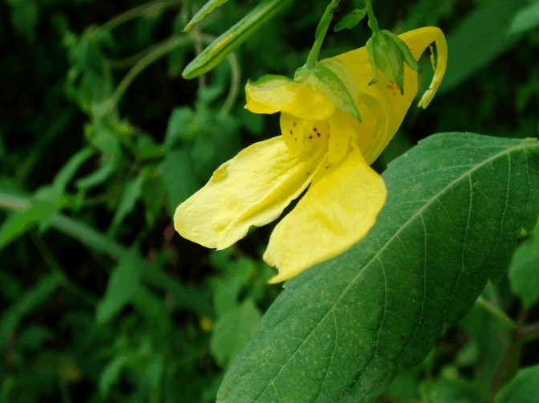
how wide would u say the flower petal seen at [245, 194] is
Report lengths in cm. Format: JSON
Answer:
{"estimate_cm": 0.8}
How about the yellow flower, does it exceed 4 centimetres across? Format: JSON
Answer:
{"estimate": false}
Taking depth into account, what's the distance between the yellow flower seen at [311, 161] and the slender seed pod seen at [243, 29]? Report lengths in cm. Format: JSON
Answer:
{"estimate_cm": 1.9}
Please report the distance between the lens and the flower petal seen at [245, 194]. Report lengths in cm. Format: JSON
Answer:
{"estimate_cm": 12.6}
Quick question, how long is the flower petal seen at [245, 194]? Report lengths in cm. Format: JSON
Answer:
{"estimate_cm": 1.9}
